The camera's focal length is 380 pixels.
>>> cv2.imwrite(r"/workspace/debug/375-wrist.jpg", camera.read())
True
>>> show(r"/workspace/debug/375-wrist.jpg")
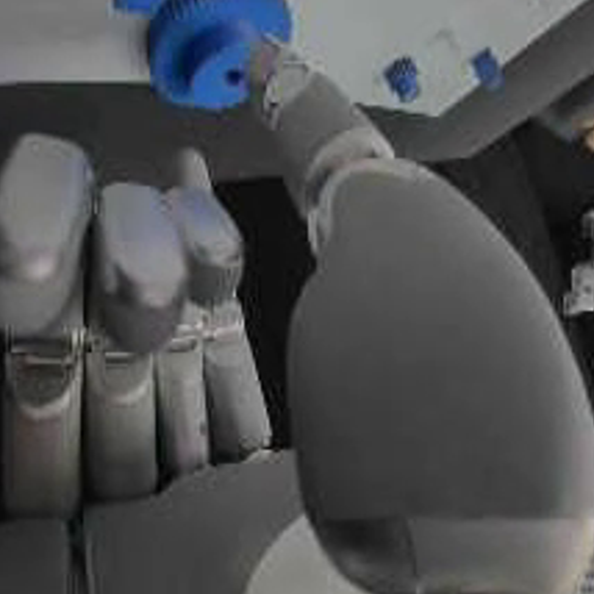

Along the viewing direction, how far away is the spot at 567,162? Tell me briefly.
It's 2.06 m away.

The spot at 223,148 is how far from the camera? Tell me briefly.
It's roughly 0.25 m from the lens.

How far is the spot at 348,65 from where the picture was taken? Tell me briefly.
Maybe 0.21 m.

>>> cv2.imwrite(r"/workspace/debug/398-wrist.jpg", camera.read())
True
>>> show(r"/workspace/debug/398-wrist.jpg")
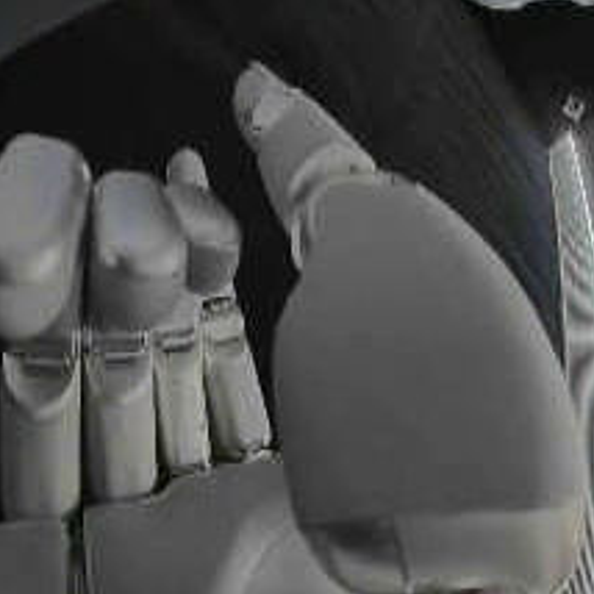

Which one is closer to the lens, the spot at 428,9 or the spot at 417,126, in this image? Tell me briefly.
The spot at 417,126 is closest.

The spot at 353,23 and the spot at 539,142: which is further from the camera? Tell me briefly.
The spot at 539,142 is farther.

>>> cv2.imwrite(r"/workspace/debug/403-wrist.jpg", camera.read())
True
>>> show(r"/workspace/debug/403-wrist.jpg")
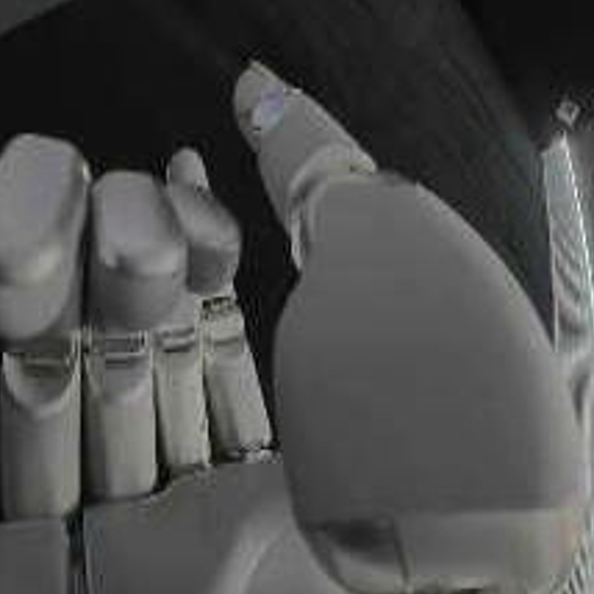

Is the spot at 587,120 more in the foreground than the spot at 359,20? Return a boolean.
false

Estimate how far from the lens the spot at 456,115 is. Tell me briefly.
The camera is 1.61 m from the spot at 456,115.

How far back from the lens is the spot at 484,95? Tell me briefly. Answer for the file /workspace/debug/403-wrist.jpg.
1.90 m from the camera.

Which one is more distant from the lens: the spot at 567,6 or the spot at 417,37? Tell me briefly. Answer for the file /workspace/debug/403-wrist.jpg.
The spot at 567,6 is more distant.

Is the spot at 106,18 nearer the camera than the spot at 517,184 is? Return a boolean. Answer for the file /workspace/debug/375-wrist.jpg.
true

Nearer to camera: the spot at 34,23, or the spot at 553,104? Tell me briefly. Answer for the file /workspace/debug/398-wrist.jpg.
That would be the spot at 34,23.

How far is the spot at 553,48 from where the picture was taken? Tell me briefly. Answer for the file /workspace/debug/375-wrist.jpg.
Its depth is about 0.33 m.

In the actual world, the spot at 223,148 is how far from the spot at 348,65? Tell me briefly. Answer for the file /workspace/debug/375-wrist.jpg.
0.10 m or so.

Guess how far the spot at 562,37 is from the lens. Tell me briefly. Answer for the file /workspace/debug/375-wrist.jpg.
Roughly 0.31 m from the viewpoint.

